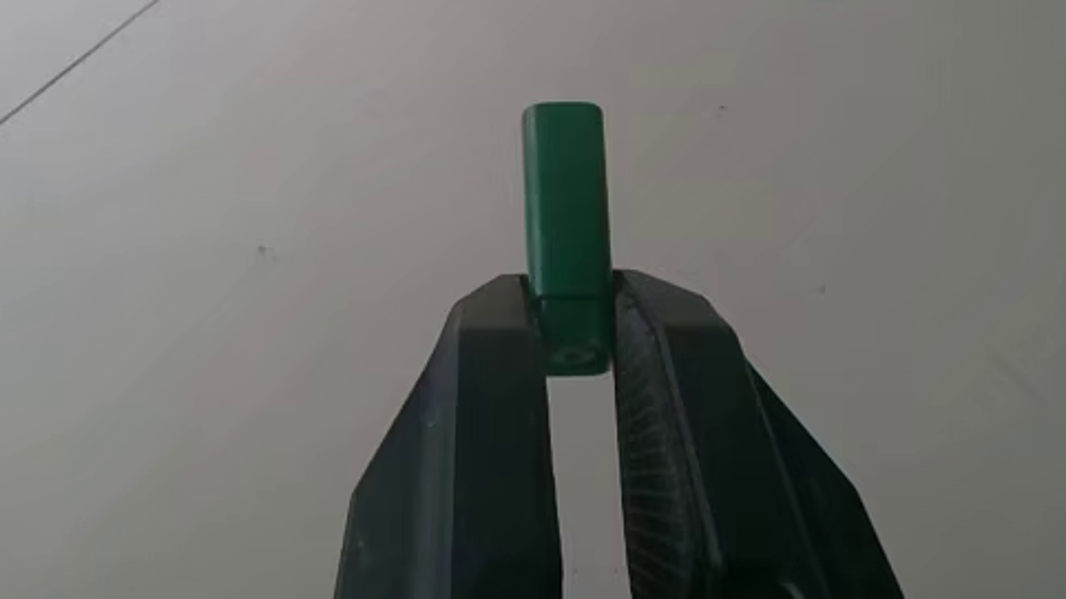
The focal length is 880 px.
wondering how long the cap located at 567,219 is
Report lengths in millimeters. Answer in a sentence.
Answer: In the real world, the longest dimension of the cap located at 567,219 is about 32 millimeters.
